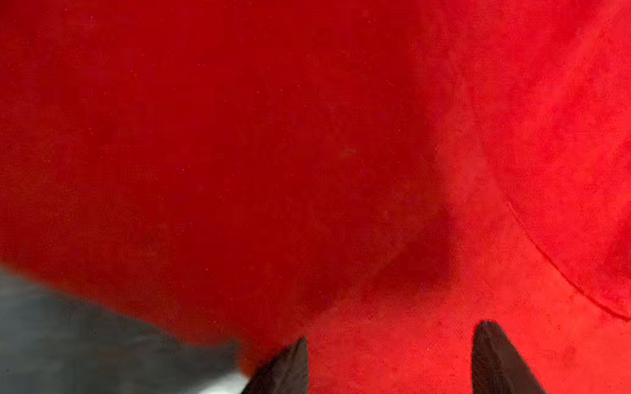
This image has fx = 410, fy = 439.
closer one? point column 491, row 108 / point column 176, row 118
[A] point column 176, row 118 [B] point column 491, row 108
A

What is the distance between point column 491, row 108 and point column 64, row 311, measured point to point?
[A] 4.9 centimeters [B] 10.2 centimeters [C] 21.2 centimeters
B

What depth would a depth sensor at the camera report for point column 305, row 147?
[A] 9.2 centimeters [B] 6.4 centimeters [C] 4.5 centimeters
A

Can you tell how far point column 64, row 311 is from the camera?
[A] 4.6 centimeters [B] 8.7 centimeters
B

